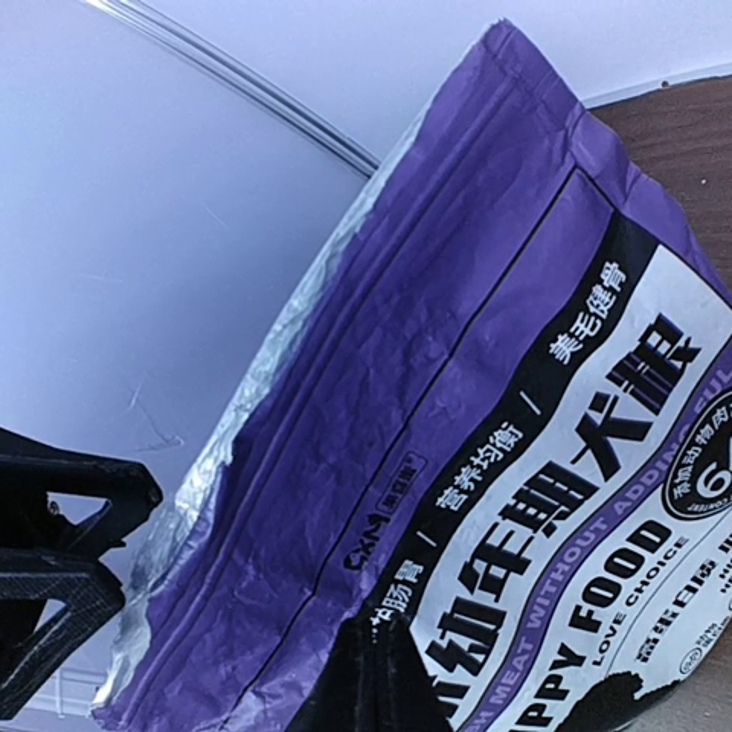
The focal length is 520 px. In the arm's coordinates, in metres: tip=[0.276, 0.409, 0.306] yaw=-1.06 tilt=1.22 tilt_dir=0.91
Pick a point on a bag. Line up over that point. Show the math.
Bag: at (510, 427)
Spot straight below the gripper: (660, 634)
Gap right in the picture: about 0.013 m (as if seen from straight overhead; perspective puts the point's pixel left of the landing spot)
Gap up in the picture: about 0.057 m
Picture right, in the arm's axes = (cos(yaw), sin(yaw)) = (cos(-1.06), sin(-1.06)) = (0.489, -0.872)
Picture up, in the arm's axes = (-sin(yaw), cos(yaw)) = (0.872, 0.489)
Move = gap right * picture right + gap up * picture up = 0.013 * (0.489, -0.872) + 0.057 * (0.872, 0.489) = (0.056, 0.017) m
Goal = tip + move = (0.276, 0.409) + (0.056, 0.017) = (0.332, 0.426) m
Distance to move = sqrt(0.056^2 + 0.017^2) = 0.059 m
Lined up to begin with (within 0.02 m)? 0.059 >= 0.02, so no
